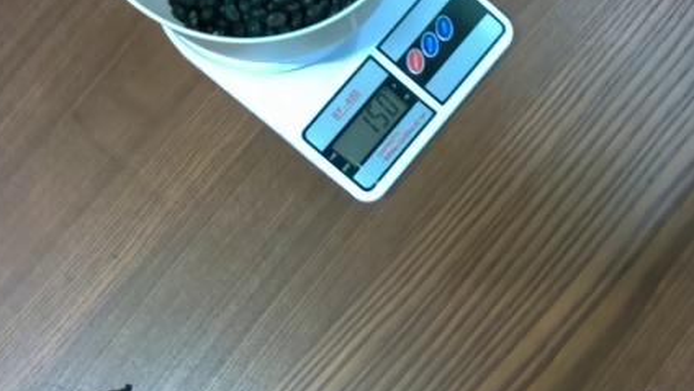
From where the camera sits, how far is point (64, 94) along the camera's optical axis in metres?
0.370

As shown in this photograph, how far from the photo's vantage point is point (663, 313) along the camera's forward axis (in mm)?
319

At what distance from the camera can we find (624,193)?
0.333 meters

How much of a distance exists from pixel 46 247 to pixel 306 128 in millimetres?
183

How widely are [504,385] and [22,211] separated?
32.7cm

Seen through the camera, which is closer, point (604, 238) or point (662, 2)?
point (604, 238)

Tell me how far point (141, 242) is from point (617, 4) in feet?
1.160

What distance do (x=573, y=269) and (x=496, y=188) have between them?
0.072 meters

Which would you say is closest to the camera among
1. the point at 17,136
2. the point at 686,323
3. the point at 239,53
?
the point at 239,53

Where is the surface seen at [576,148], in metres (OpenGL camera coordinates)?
(0.152, 0.031, -0.340)

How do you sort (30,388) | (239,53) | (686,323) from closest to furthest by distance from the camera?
(239,53) → (686,323) → (30,388)

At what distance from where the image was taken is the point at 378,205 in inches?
13.50

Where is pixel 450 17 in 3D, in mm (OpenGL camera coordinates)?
(66, 112, -340)

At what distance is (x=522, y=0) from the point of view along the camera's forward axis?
0.359 metres

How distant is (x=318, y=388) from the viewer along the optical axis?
327 millimetres

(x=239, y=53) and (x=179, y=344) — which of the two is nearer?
(x=239, y=53)

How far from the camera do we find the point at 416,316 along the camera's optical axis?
33.0 cm

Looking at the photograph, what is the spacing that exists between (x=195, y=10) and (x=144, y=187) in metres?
0.115

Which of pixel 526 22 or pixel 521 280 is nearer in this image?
pixel 521 280

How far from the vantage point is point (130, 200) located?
35.5cm

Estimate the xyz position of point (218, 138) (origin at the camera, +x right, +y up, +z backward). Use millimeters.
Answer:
(-82, 36, -357)

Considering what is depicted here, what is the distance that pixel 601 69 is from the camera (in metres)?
0.348

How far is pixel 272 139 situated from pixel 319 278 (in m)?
0.095
